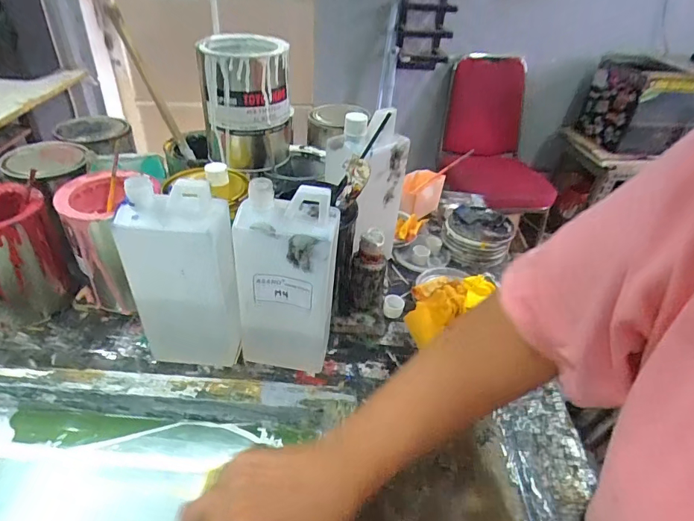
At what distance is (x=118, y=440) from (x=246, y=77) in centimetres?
39.6

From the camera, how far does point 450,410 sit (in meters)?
0.344

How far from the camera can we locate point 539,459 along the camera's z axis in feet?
1.458

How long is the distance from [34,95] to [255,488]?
1.539 m

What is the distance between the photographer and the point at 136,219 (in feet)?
1.243

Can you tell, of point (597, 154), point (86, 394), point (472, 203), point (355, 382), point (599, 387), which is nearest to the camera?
point (599, 387)

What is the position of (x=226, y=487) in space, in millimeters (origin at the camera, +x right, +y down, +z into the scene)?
(-85, 159, 302)

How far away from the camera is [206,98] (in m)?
0.512

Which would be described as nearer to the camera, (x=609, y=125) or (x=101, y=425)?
(x=101, y=425)

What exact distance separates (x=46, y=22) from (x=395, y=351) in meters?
1.815

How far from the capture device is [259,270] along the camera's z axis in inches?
16.39

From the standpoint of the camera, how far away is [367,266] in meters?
0.527

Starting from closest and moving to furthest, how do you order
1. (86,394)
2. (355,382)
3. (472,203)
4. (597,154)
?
(86,394) < (355,382) < (472,203) < (597,154)

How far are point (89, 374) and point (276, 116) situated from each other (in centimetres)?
34.9

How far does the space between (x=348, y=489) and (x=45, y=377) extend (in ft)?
1.041

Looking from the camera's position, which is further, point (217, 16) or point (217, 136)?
point (217, 16)

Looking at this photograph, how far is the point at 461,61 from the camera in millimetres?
1930

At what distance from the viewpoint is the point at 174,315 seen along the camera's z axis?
0.449m

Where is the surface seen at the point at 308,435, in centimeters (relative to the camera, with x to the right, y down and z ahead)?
(-3.9, 17.5, 43.3)

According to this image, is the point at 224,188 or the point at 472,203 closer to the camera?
the point at 224,188

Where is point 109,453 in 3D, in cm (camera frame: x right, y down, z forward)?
(-22.4, 18.2, 40.0)

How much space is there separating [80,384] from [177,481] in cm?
13.5

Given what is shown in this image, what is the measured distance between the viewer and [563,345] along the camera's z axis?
33.3 cm
